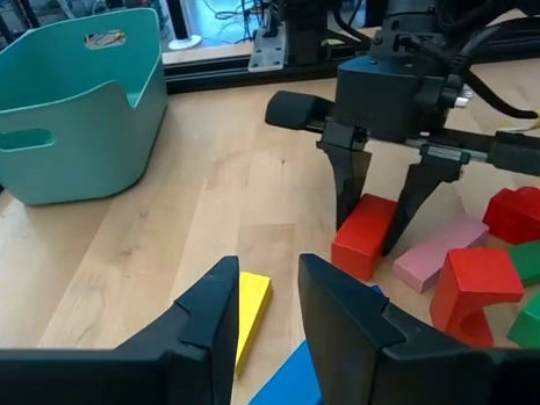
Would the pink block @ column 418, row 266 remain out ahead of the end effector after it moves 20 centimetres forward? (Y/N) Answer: N
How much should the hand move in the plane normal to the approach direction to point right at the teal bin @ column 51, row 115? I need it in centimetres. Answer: left: 16.5 centimetres / up: 2.5 centimetres
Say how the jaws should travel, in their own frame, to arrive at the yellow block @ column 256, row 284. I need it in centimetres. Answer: right: 0.5 centimetres / down: 8.6 centimetres / forward: 14.1 centimetres
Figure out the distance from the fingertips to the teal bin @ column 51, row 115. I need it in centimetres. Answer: around 28.3 centimetres
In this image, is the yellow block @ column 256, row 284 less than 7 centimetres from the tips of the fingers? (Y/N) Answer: N
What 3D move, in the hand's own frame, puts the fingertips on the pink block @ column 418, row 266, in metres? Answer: right: 0.118 metres / down: 0.068 metres / forward: 0.136 metres
